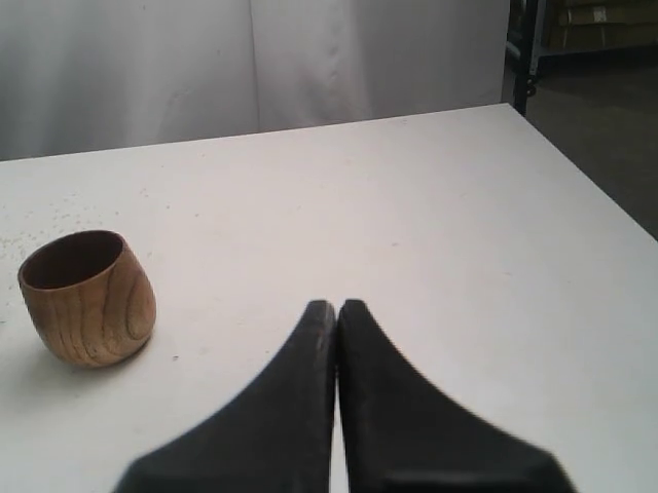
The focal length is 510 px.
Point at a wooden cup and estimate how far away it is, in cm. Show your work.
Position in the image: (92, 298)
Edge pixels: (63, 237), (117, 363)
Apparent size = sqrt((117 - 63)^2 + (363 - 237)^2) = 137 px
Real size ≈ 9.6 cm
Depth = focal length * real size / apparent size = 510 * 9.6 / 137 = 35.7 cm
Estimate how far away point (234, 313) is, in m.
0.394
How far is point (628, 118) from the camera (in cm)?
252.3
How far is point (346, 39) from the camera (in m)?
0.800
